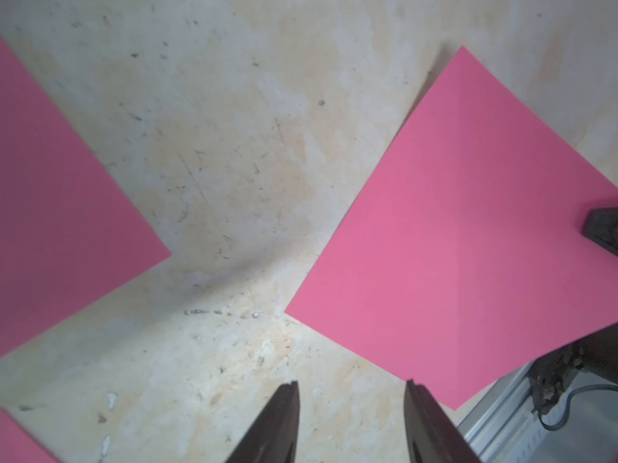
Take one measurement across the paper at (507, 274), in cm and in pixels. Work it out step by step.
Real span: about 18.4 cm
Edge pixels: (370, 177), (590, 333)
Span in the image = sqrt((590 - 370)^2 + (333 - 177)^2) = 270 px
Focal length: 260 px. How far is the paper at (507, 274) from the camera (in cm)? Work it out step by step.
Distance = focal length * real span / span in the image = 260 * 18.4 / 270 = 17.7 cm
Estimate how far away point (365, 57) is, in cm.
14.7
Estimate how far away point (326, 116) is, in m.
0.14
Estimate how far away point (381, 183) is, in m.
0.16
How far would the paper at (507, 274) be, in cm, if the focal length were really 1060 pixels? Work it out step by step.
Distance = focal length * real span / span in the image = 1060 * 18.4 / 270 = 72.2 cm
